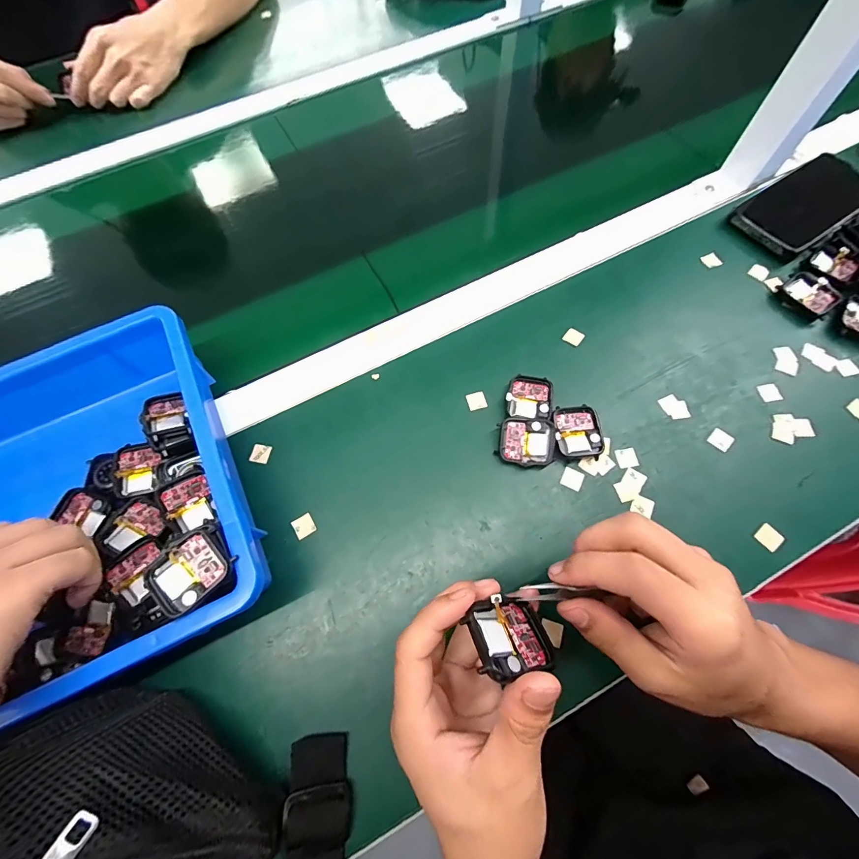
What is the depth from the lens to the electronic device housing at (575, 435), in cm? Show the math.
Edges: (579, 406), (579, 459)
Physical size across the line of sight ≈ 4.4 cm
Size in pixels = 459 - 406 = 53 px
Focal length ≈ 380 px
Depth = focal length × physical size / size in pixels = 380 × 4.4 / 53 = 31.5 cm
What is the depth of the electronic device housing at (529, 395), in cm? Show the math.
Edges: (505, 397), (552, 397)
Physical size across the line of sight ≈ 4.1 cm
Size in pixels = 552 - 505 = 47 px
Depth = focal length × physical size / size in pixels = 380 × 4.1 / 47 = 33.1 cm
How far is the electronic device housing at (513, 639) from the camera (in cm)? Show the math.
Edges: (491, 595), (522, 676)
Physical size across the line of sight ≈ 4.4 cm
Size in pixels = √((522 - 491)² + (676 - 595)²) = 87 px
Depth = focal length × physical size / size in pixels = 380 × 4.4 / 87 = 19.2 cm
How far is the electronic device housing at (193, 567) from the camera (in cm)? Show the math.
Edges: (149, 594), (226, 551)
Physical size across the line of sight ≈ 5.3 cm
Size in pixels = √((226 - 149)² + (594 - 551)²) = 88 px
Depth = focal length × physical size / size in pixels = 380 × 5.3 / 88 = 22.9 cm
